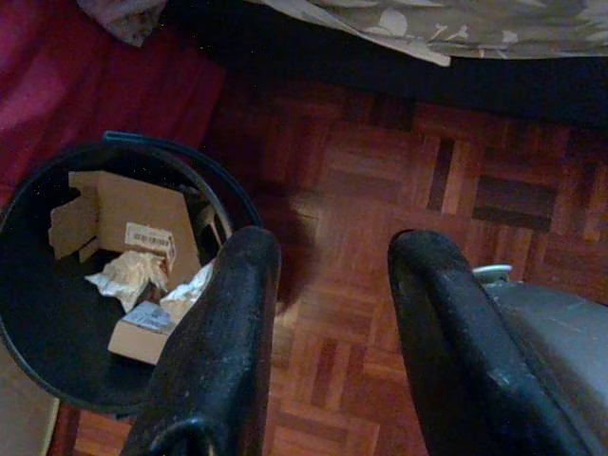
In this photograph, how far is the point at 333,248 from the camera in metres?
0.686

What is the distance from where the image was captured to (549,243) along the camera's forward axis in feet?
2.127

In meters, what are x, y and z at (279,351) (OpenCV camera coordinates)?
(-0.041, 0.228, 0.698)

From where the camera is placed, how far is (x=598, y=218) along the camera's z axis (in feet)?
2.094

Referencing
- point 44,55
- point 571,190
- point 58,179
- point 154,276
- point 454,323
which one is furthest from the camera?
point 571,190

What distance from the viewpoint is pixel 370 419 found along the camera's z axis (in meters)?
0.680

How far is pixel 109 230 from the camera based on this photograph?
0.523m

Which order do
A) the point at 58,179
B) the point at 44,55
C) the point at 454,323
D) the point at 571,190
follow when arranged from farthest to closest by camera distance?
1. the point at 571,190
2. the point at 58,179
3. the point at 44,55
4. the point at 454,323

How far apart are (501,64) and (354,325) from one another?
460 millimetres

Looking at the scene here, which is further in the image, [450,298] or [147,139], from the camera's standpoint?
[147,139]

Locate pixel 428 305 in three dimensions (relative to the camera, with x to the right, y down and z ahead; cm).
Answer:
(2.4, 1.5, 7.1)

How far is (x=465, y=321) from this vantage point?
0.062 m

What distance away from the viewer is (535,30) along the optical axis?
1.244 feet

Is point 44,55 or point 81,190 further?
point 81,190

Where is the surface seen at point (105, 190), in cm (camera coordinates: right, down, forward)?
(-24.4, -4.4, 47.5)

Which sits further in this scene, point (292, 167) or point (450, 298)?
point (292, 167)

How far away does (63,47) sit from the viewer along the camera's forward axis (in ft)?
1.304

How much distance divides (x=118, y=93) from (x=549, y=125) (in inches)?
26.61

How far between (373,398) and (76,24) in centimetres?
69.4

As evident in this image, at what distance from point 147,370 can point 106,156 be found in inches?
11.00

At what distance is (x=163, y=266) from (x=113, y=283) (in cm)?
7.2

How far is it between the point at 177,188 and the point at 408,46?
330mm

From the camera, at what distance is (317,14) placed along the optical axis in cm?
43.3
